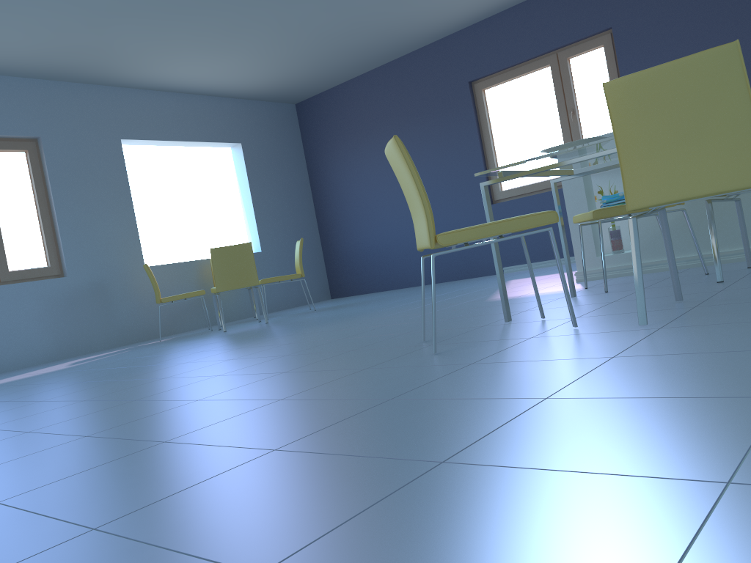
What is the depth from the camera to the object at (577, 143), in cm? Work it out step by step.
Edge pixels: (541, 153), (613, 135)
True size parallel to the image plane ~ 27.2 cm
Size in pixels = sqrt((613 - 541)**2 + (153 - 135)**2) = 74 px
Focal length ~ 650 px
Distance from the camera = focal length * true size / size in pixels = 650 * 27.2 / 74 = 238.9 cm
